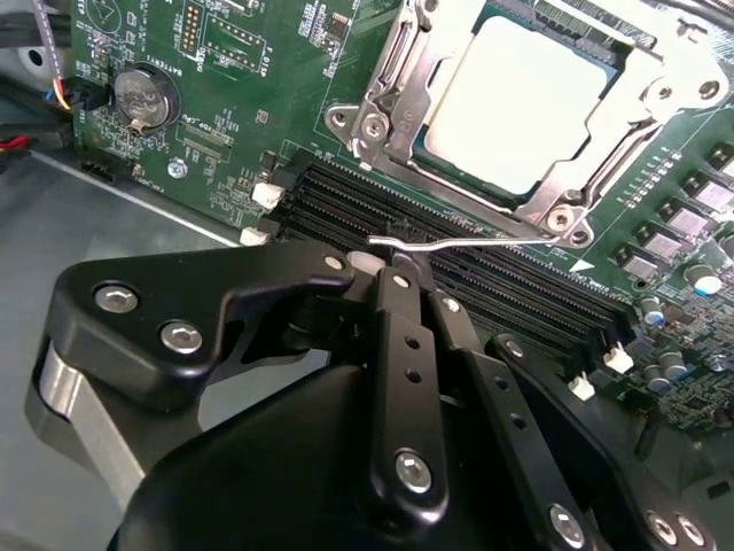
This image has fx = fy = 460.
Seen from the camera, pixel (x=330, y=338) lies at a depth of 11.4 cm.
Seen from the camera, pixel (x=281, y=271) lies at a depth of 10.2 cm.
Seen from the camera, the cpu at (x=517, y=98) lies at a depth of 13.1 cm.
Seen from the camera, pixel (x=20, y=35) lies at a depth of 17.0 cm.
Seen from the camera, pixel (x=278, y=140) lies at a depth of 16.3 cm.
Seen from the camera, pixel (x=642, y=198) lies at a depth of 14.9 cm.
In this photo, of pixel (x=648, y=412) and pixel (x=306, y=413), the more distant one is pixel (x=648, y=412).
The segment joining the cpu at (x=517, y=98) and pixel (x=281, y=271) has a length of 8.6 cm.
